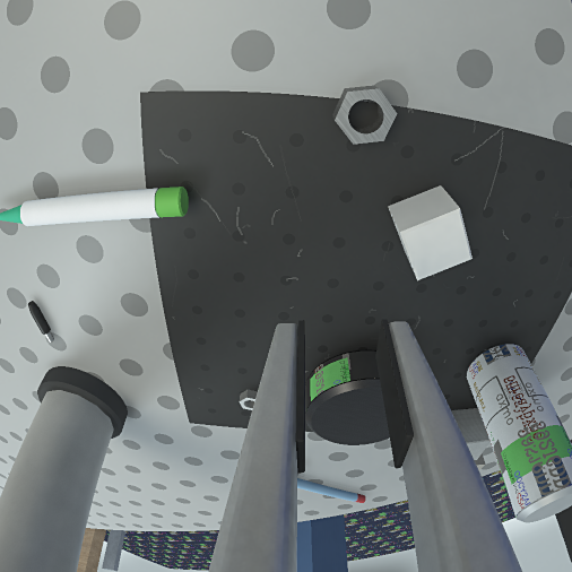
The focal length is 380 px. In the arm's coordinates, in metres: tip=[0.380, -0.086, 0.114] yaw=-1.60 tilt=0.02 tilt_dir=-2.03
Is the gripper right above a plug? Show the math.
Plug: pixel (41, 321)
Where the gripper would land: (323, 197)
Gap right in the picture ~ -0.217 m
Gap up in the picture ~ -0.087 m
Picture right, in the arm's axes = (cos(yaw), sin(yaw)) = (cos(-1.60), sin(-1.60)) = (-0.029, -1.000)
Picture up, in the arm's axes = (-sin(yaw), cos(yaw)) = (1.000, -0.029)
Move = gap right * picture right + gap up * picture up = -0.217 * (-0.029, -1.000) + (-0.087) * (1.000, -0.029) = (-0.081, 0.220) m
Goal = tip + move = (0.380, -0.086) + (-0.081, 0.220) = (0.299, 0.134) m
Length of the move = sqrt((-0.081)**2 + 0.220**2) = 0.234 m
Lined up (within 0.02 m)? 0.234 >= 0.02, so no
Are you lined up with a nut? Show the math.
Nut: pixel (374, 128)
Where the gripper would land: (323, 197)
Gap right in the picture ~ 0.024 m
Gap up in the picture ~ 0.042 m
Picture right, in the arm's axes = (cos(yaw), sin(yaw)) = (cos(-1.60), sin(-1.60)) = (-0.029, -1.000)
Picture up, in the arm's axes = (-sin(yaw), cos(yaw)) = (1.000, -0.029)
Move = gap right * picture right + gap up * picture up = 0.024 * (-0.029, -1.000) + 0.042 * (1.000, -0.029) = (0.041, -0.025) m
Goal = tip + move = (0.380, -0.086) + (0.041, -0.025) = (0.421, -0.111) m
Length of the move = sqrt(0.041**2 + (-0.025)**2) = 0.048 m
Lined up (within 0.02 m)? 0.048 >= 0.02, so no
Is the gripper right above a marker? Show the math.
Marker: pixel (101, 207)
Where the gripper would land: (323, 197)
Gap right in the picture ~ -0.121 m
Gap up in the picture ~ 0.006 m (measured parallel to the ground, though from here the point appears below the landing spot)
Picture right, in the arm's axes = (cos(yaw), sin(yaw)) = (cos(-1.60), sin(-1.60)) = (-0.029, -1.000)
Picture up, in the arm's axes = (-sin(yaw), cos(yaw)) = (1.000, -0.029)
Move = gap right * picture right + gap up * picture up = -0.121 * (-0.029, -1.000) + 0.006 * (1.000, -0.029) = (0.010, 0.121) m
Goal = tip + move = (0.380, -0.086) + (0.010, 0.121) = (0.390, 0.035) m
Length of the move = sqrt(0.010**2 + 0.121**2) = 0.121 m
Lined up (within 0.02 m)? 0.121 >= 0.02, so no
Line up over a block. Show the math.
Block: pixel (431, 232)
Where the gripper would land: (323, 197)
Gap right in the picture ~ 0.051 m
Gap up in the picture ~ -0.004 m
Picture right, in the arm's axes = (cos(yaw), sin(yaw)) = (cos(-1.60), sin(-1.60)) = (-0.029, -1.000)
Picture up, in the arm's axes = (-sin(yaw), cos(yaw)) = (1.000, -0.029)
Move = gap right * picture right + gap up * picture up = 0.051 * (-0.029, -1.000) + (-0.004) * (1.000, -0.029) = (-0.005, -0.051) m
Goal = tip + move = (0.380, -0.086) + (-0.005, -0.051) = (0.375, -0.137) m
Length of the move = sqrt((-0.005)**2 + (-0.051)**2) = 0.051 m
Lined up to begin with (within 0.02 m)? 0.051 >= 0.02, so no
